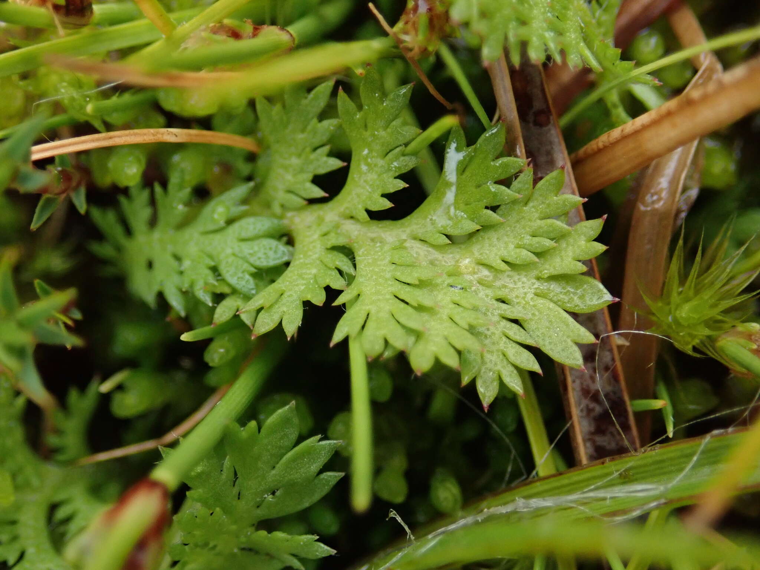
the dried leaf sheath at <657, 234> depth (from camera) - 47 millimetres.
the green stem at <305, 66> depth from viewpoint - 36 millimetres.
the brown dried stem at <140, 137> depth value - 46 millimetres.
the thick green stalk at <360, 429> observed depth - 37 millimetres.
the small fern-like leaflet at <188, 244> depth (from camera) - 48 millimetres.
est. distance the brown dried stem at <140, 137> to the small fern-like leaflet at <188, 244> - 7 millimetres.
